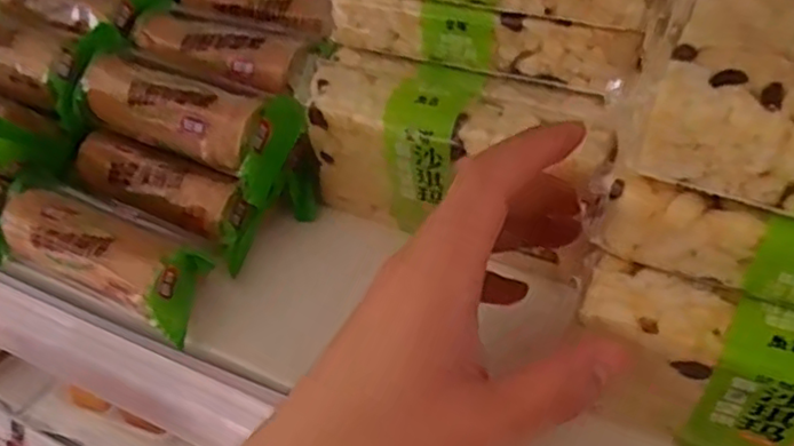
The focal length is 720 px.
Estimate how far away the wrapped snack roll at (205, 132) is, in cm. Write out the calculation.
Edges: (91, 61), (290, 159)
Actual size ≈ 12.0 cm
Size in pixels = sqrt((290 - 91)^2 + (159 - 61)^2) = 222 px
Depth = focal length * actual size / size in pixels = 720 * 12.0 / 222 = 38.9 cm
